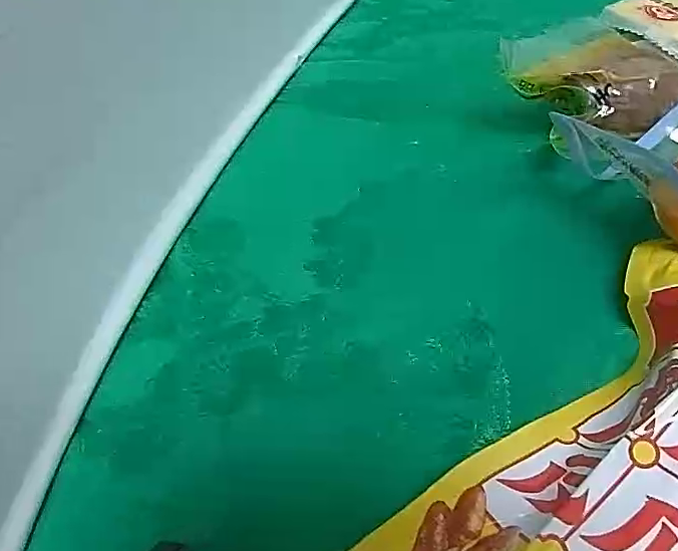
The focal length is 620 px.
Taking 0.25 m as the threshold, is the surface at (x=301, y=182) beyond it from the camera? Answer yes or no. No.
Need depth of the surface at (x=139, y=46) from the camera. (in m) Just the number. 0.157
What's the depth to the surface at (x=124, y=537) in m? Just the number. 0.119
How far off is the surface at (x=41, y=282) from whoever took this picture in m? Just the number. 0.136
